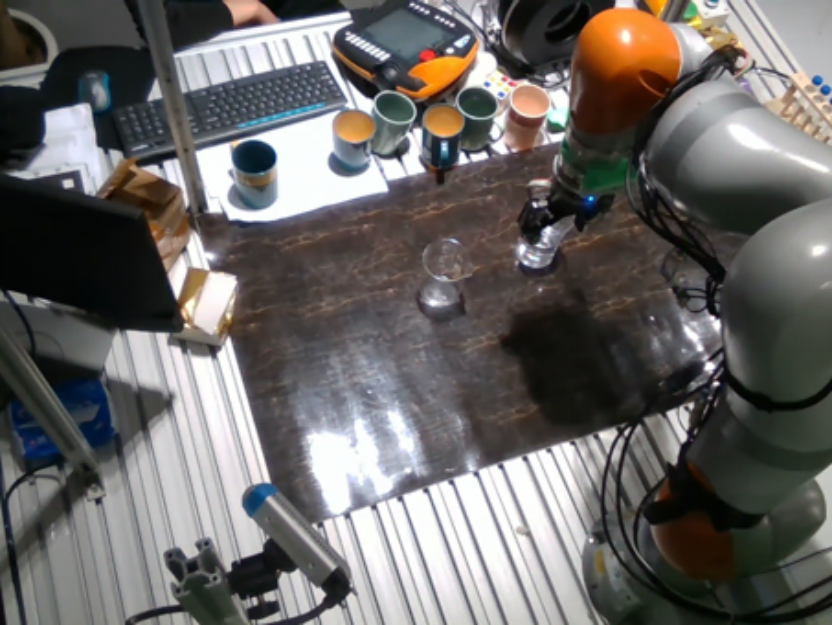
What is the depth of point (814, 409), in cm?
79.5
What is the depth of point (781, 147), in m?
0.81
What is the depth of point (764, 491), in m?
0.89
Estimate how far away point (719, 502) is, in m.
0.92
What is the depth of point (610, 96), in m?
0.98
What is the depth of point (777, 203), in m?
0.82
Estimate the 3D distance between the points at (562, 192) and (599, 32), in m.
0.28
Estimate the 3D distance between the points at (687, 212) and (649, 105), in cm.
18.0
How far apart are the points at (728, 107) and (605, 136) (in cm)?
22.2
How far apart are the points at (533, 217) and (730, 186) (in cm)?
44.2
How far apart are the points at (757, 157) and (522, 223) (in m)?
0.49
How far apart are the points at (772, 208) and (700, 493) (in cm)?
32.3
